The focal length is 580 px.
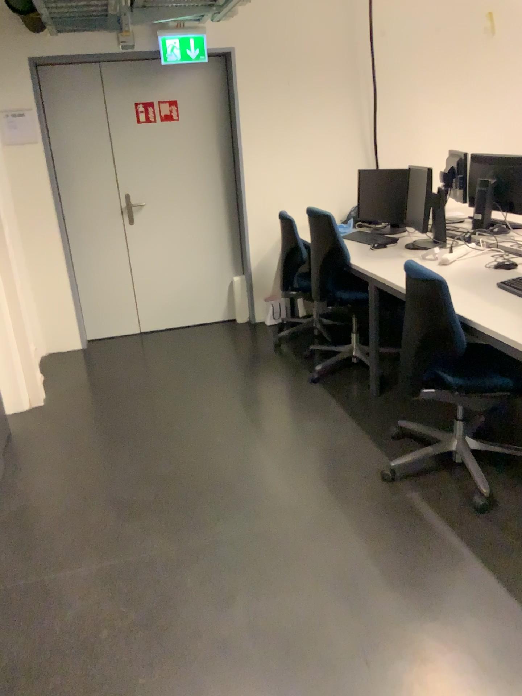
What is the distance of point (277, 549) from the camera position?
86.1 inches

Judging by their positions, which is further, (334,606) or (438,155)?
(438,155)

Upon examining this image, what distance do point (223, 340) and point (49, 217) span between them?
1.54 m

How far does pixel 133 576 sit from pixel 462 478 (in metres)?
1.42

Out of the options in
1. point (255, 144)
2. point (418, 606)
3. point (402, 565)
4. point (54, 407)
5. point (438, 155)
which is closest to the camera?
point (418, 606)

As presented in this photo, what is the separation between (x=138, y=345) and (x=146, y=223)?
3.09 ft

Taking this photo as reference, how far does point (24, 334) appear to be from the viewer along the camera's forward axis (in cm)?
340

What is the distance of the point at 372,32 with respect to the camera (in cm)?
430

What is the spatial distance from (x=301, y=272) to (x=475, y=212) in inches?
48.3

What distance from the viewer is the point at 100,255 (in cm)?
446

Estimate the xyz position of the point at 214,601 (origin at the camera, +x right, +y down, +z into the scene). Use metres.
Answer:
(-0.15, 0.88, 1.96)

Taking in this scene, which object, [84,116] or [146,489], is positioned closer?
[146,489]

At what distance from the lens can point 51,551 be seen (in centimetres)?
226

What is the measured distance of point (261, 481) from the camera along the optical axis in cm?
263

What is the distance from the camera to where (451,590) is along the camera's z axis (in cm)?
194

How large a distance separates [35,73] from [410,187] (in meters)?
2.61

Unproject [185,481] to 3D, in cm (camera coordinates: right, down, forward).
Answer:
(-34, 65, 267)

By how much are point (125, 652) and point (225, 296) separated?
10.9 ft

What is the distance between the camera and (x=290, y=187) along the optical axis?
4480mm

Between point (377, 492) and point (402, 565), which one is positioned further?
point (377, 492)

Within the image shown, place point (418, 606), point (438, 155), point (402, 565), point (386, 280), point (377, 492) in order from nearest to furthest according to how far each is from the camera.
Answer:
point (418, 606) < point (402, 565) < point (377, 492) < point (386, 280) < point (438, 155)

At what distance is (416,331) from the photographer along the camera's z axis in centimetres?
231

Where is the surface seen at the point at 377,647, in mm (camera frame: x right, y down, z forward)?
(354, 919, 1745)
